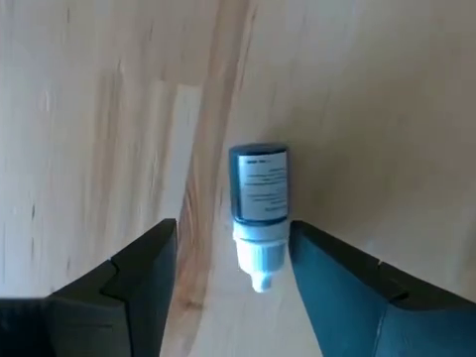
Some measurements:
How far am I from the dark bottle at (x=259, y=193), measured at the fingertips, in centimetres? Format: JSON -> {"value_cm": 1.7}
